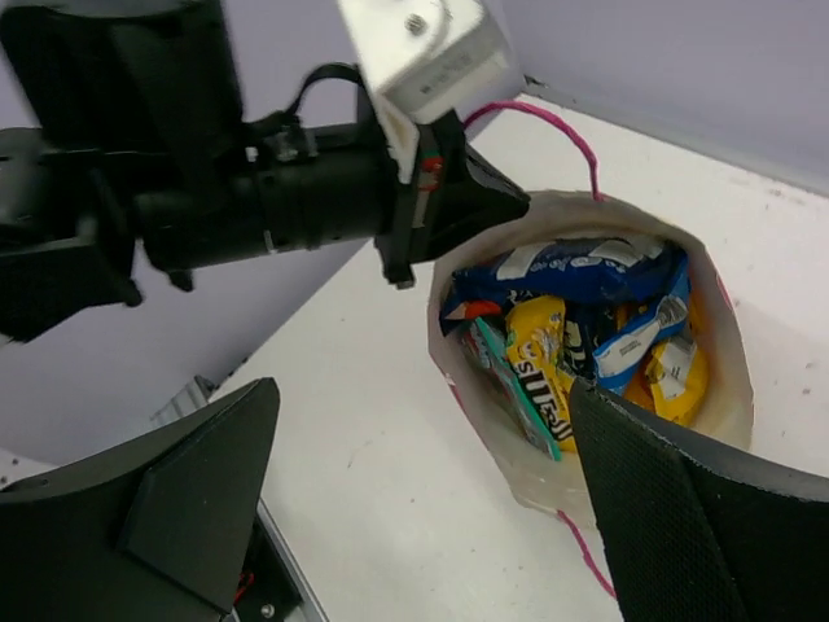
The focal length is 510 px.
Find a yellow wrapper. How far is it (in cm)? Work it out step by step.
Position in the image: (678, 368)
Edges: (668, 339), (690, 421)
Apparent size = √((690 - 668)² + (421 - 339)²) = 85 px
Physical size ≈ 6.2 cm
Depth = focal length × physical size / apparent size = 510 × 6.2 / 85 = 37.2 cm
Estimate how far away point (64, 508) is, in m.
0.062
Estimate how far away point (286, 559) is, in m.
0.590
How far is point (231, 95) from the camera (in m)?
0.191
